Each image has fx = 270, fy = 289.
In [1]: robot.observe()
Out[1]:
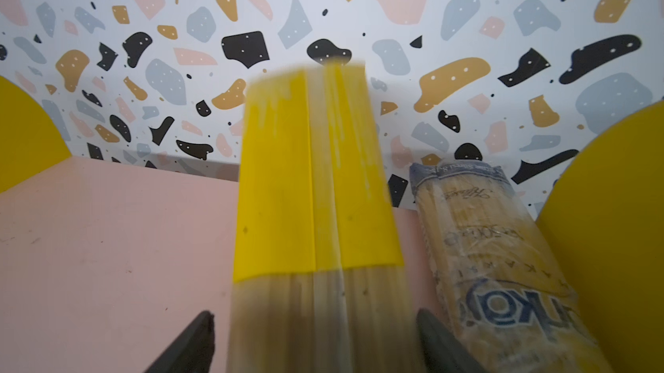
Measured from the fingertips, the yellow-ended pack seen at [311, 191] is 49 millimetres away.
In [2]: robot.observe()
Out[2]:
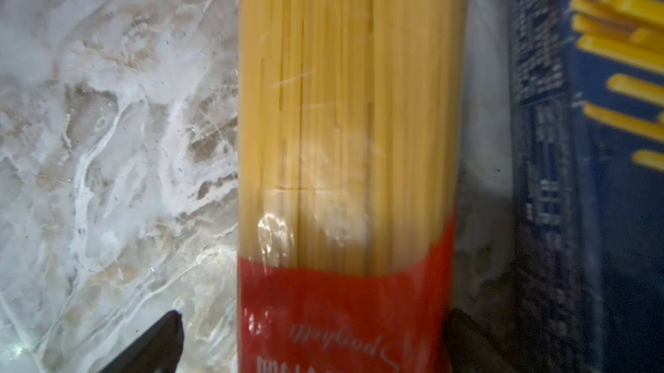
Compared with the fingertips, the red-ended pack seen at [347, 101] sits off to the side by 12 millimetres right.
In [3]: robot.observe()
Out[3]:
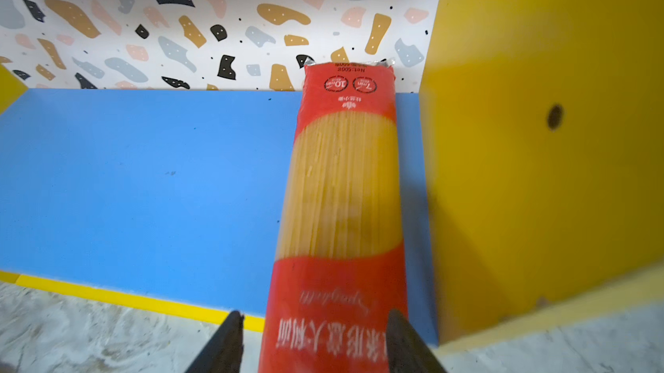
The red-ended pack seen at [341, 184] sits 98 millimetres from the gripper's fingertips.
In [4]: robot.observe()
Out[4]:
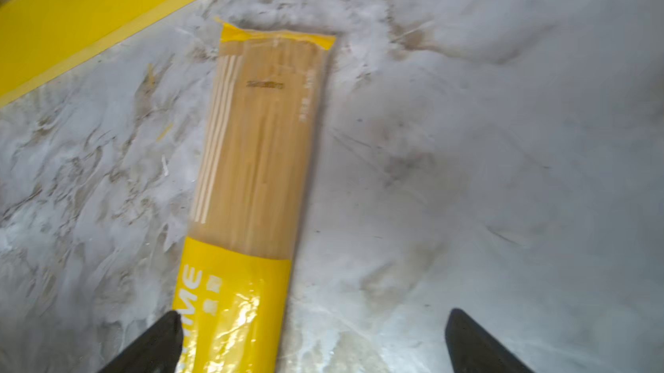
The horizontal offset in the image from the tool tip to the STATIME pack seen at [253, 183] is 37 millimetres left.
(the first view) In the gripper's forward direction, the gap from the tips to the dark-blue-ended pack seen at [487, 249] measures 53 millimetres.
